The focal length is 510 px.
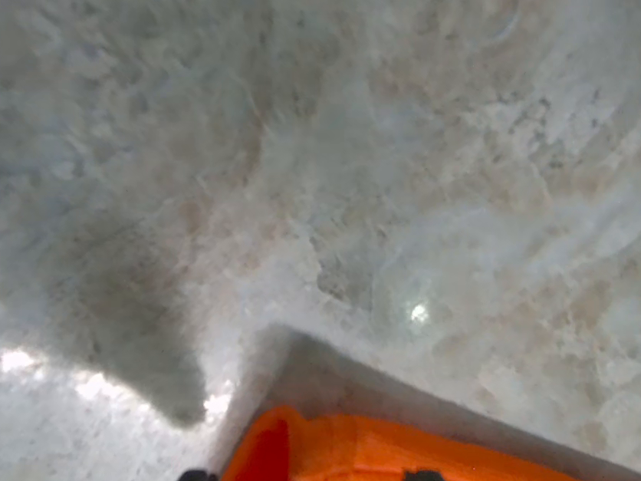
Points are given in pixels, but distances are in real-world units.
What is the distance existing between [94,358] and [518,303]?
0.092 metres

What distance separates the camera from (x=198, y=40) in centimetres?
7.6

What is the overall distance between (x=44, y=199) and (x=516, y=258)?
9.4 cm

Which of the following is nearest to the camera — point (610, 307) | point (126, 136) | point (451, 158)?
point (126, 136)

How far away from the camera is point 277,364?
0.109 metres

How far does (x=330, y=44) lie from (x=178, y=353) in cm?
6.0

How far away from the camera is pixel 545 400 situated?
5.62 inches

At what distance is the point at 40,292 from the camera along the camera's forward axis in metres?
0.086

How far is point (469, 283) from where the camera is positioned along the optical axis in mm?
115

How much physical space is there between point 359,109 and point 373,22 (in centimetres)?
1.4

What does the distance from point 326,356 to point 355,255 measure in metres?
0.023

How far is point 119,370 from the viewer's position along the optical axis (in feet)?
0.320

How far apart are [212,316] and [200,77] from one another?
4.2cm

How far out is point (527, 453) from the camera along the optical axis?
15.2 centimetres

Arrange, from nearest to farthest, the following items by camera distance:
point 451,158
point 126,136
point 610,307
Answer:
1. point 126,136
2. point 451,158
3. point 610,307

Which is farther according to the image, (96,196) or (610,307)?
(610,307)

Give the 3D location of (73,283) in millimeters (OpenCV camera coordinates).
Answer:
(-42, 7, 87)

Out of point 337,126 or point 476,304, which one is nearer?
point 337,126

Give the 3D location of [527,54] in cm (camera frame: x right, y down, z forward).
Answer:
(3.8, -3.2, 9.4)

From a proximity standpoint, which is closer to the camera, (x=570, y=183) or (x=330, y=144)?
(x=330, y=144)

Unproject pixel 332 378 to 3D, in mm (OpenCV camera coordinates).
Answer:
(2, 28, 115)

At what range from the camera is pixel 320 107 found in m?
0.086

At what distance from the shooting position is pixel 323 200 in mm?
95
